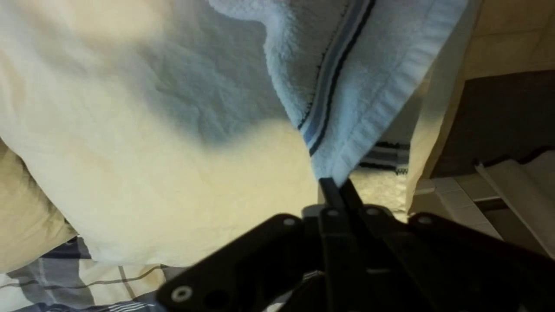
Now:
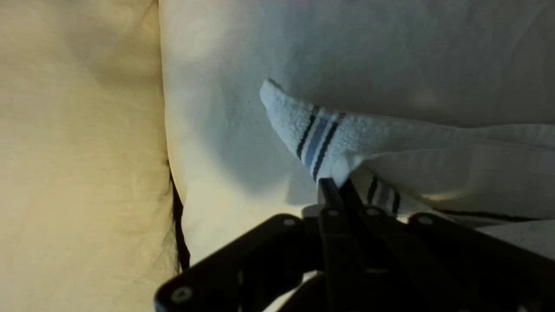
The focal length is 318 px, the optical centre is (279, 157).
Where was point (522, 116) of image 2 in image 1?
out of view
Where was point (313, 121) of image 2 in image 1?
moved
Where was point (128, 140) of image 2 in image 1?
out of view
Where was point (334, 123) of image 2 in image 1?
moved
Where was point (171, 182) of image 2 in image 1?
out of view
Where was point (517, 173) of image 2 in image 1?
out of view
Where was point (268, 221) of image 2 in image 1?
on the gripper
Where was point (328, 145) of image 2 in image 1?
moved
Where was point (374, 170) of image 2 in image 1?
moved
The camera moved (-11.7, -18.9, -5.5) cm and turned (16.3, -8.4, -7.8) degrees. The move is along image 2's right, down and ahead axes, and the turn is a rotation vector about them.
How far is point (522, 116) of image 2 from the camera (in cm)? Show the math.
In image 1: out of view, so can't triangulate
Depth ≈ 18.2 cm
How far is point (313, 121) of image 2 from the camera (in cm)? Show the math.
In image 1: it moved, so can't triangulate
Depth ≈ 18.5 cm
